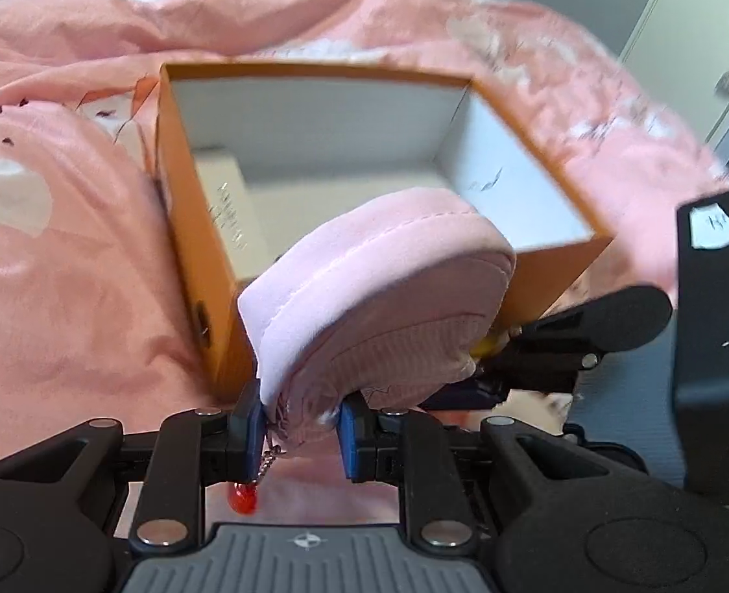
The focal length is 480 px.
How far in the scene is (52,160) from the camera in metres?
0.257

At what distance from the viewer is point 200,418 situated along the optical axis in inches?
3.77

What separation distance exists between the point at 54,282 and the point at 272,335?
0.525ft

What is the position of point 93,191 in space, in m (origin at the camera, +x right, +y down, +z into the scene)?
(-0.175, -0.068, 0.274)

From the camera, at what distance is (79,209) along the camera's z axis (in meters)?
0.254

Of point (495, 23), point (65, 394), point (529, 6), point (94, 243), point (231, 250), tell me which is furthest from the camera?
point (529, 6)

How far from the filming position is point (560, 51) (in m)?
1.024

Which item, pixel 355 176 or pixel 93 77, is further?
pixel 355 176

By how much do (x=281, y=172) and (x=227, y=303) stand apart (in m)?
0.241

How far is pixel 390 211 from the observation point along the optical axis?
104mm

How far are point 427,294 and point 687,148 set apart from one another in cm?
105.5

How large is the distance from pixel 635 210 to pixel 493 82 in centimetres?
26.8

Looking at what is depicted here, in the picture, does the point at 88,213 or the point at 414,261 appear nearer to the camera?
the point at 414,261

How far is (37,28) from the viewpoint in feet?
1.078

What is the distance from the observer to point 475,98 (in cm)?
41.6

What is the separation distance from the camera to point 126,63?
37.0cm

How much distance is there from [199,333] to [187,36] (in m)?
0.353

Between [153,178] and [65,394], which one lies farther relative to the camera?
[153,178]

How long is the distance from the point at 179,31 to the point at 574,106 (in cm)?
67.2

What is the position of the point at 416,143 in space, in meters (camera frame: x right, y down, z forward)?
(0.054, -0.149, 0.460)

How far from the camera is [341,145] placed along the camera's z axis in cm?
42.2

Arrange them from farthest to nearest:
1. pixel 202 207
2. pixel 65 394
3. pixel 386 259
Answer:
pixel 202 207 → pixel 65 394 → pixel 386 259

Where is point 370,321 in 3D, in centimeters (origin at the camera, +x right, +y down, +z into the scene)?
(0.1, 0.5, 10.6)
